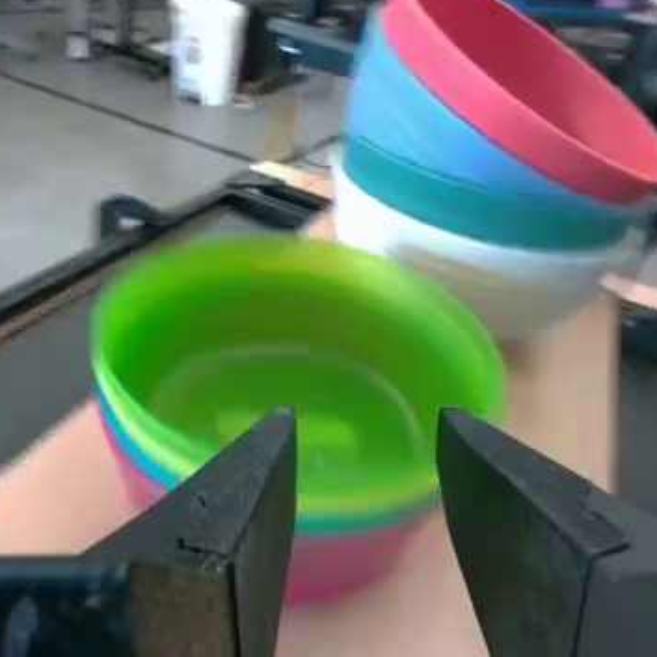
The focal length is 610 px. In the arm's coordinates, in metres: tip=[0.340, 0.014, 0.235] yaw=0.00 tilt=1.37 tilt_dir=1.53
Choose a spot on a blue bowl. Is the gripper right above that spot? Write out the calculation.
Blue bowl: at (430, 138)
Spot straight below the gripper: below the picture
Gap right in the picture ~ 0.027 m
Gap up in the picture ~ 0.140 m
Picture right, in the arm's axes = (cos(yaw), sin(yaw)) = (cos(0.00), sin(0.00)) = (1.000, 0.000)
Picture up, in the arm's axes = (-sin(yaw), cos(yaw)) = (0.000, 1.000)
Move = gap right * picture right + gap up * picture up = 0.027 * (1.000, 0.000) + 0.140 * (0.000, 1.000) = (0.027, 0.140) m
Goal = tip + move = (0.340, 0.014) + (0.027, 0.140) = (0.367, 0.154) m
Length of the move = sqrt(0.027**2 + 0.140**2) = 0.143 m
Lined up (within 0.02 m)? 0.143 >= 0.02, so no
